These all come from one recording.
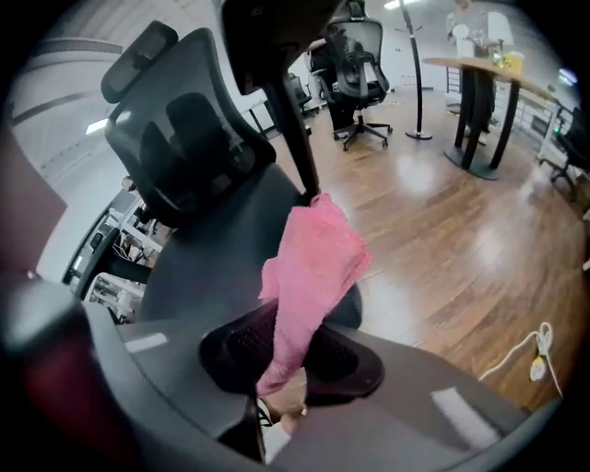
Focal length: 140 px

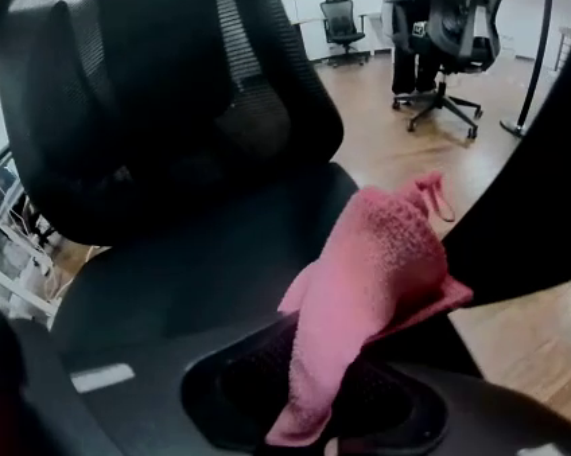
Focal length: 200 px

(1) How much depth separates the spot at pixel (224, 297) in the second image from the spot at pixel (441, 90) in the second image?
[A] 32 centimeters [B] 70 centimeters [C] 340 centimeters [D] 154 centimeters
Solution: B
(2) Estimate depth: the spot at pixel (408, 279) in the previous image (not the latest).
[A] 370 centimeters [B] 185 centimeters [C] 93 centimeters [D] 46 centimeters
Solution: D
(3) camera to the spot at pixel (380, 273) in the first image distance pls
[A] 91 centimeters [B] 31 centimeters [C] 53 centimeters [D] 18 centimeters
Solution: C
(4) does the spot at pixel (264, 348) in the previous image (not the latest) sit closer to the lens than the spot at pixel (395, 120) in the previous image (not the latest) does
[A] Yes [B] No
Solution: A
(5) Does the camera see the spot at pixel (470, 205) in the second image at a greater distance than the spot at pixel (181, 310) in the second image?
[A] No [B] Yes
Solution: B
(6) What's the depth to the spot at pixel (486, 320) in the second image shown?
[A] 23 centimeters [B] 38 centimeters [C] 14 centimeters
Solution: B
